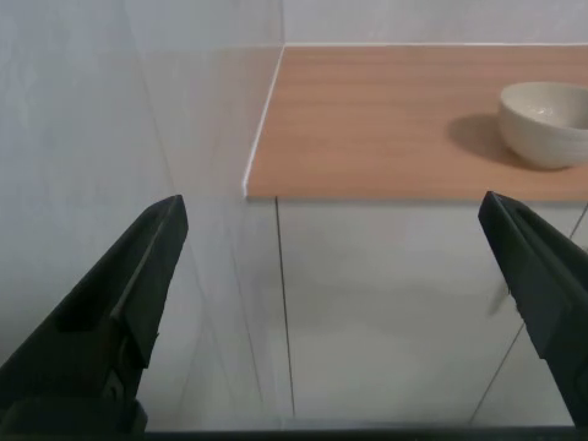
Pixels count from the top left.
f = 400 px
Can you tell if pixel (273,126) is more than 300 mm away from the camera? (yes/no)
yes

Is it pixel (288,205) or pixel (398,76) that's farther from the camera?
pixel (398,76)

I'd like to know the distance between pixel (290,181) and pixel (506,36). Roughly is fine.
643 mm

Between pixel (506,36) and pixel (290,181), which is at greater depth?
pixel (506,36)

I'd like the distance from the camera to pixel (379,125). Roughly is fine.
572 mm

